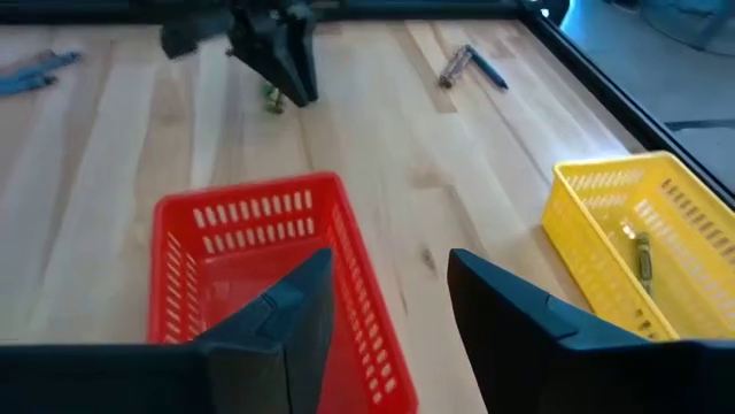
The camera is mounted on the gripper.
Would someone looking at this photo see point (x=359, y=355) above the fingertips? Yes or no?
No.
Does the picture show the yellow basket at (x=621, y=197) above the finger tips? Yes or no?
Yes.
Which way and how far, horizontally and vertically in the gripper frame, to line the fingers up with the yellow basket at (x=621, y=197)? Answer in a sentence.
Move 0.205 m right and 0.047 m down.
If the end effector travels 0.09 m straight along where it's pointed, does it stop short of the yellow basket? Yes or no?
yes
